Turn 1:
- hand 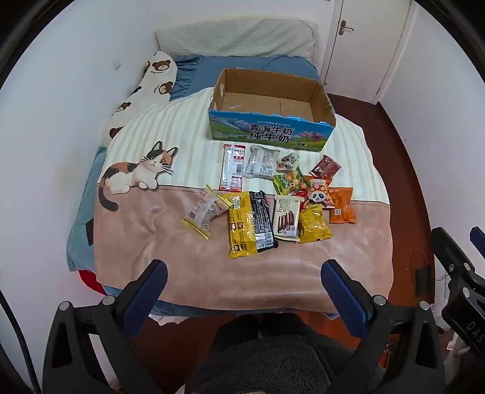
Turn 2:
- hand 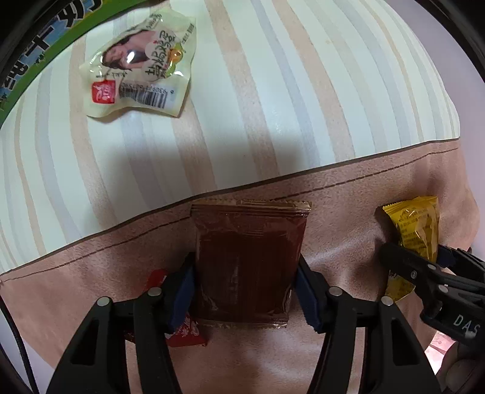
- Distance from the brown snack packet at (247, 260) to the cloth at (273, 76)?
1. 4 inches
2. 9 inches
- 1
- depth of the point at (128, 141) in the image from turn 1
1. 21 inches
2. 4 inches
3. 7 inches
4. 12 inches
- 1
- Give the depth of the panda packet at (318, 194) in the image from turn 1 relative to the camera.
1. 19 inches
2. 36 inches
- 1
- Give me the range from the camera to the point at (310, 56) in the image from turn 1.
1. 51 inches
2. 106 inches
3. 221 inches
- 1
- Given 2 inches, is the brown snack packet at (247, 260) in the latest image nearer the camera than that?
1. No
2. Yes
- 1
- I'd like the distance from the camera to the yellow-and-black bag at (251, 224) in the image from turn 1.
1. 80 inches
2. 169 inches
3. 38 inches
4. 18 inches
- 4
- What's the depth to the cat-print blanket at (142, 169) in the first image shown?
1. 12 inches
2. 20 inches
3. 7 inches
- 2
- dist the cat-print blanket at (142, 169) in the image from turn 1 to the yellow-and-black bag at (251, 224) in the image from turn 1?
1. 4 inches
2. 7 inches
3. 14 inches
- 3
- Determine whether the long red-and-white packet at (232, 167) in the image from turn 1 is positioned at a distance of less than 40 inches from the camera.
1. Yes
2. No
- 1
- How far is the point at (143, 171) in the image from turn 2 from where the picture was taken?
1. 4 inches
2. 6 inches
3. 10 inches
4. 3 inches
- 1
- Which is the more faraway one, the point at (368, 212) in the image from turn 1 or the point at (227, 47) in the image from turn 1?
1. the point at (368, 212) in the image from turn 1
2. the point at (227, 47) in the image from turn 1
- 2
